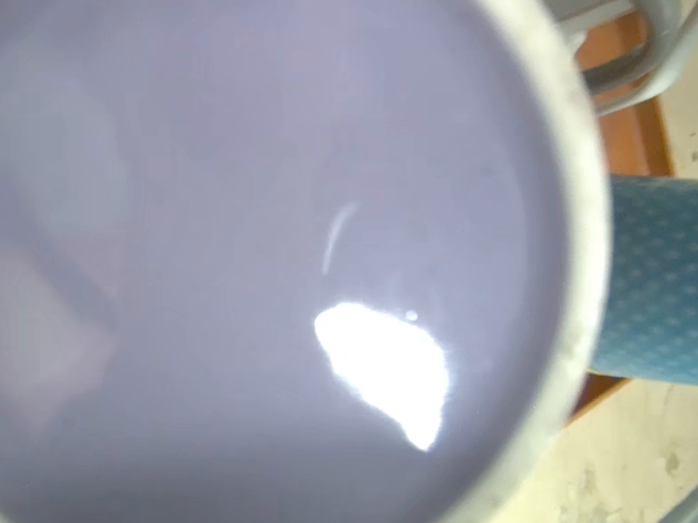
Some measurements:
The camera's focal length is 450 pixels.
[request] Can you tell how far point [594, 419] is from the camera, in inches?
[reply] Roughly 12.2 in from the viewpoint.
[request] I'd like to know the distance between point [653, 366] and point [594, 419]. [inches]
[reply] It comes to 4.9 in.
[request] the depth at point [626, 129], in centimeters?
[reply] The depth is 30.6 cm.
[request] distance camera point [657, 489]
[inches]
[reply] About 13.5 in from the camera.
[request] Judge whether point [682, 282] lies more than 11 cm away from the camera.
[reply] Yes
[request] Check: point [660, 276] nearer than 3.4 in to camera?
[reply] No
